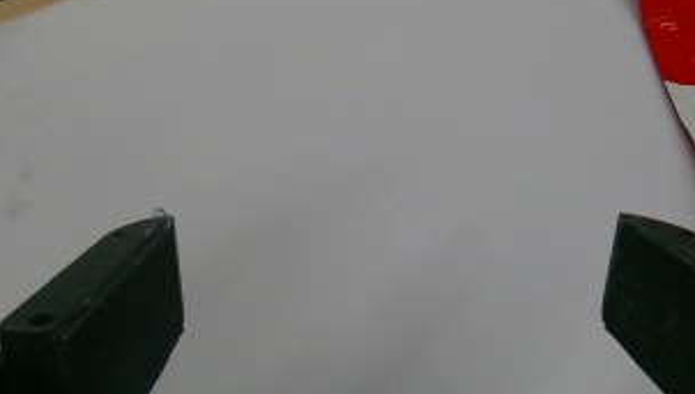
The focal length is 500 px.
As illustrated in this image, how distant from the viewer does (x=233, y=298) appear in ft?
0.603

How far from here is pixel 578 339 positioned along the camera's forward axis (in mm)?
166

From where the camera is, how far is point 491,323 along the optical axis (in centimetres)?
17.2

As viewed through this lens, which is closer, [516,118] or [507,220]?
[507,220]

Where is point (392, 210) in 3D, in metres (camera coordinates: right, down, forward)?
(0.018, 0.006, 0.207)

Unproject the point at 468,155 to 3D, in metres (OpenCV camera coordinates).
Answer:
(0.054, -0.018, 0.225)

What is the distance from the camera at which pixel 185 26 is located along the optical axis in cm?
31.4

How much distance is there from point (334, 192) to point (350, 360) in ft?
0.248

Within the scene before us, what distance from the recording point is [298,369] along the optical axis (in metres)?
0.165

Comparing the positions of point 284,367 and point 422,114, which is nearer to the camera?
point 284,367

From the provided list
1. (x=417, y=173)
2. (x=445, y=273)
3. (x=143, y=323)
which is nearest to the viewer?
(x=143, y=323)

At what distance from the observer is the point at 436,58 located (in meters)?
0.275

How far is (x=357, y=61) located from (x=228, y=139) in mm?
87

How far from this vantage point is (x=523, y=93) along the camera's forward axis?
0.823 ft

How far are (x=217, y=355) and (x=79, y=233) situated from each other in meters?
0.088

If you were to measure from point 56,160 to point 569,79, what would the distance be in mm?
258

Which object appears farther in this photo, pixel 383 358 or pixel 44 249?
pixel 44 249

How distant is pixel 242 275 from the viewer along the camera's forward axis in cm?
19.0

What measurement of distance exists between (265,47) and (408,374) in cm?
20.6

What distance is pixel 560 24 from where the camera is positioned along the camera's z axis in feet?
0.950

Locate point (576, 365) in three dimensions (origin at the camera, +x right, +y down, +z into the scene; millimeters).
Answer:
(74, 54, 160)

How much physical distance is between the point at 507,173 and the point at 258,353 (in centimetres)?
12.7

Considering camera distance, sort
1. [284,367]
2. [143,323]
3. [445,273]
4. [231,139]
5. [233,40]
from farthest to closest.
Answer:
1. [233,40]
2. [231,139]
3. [445,273]
4. [284,367]
5. [143,323]
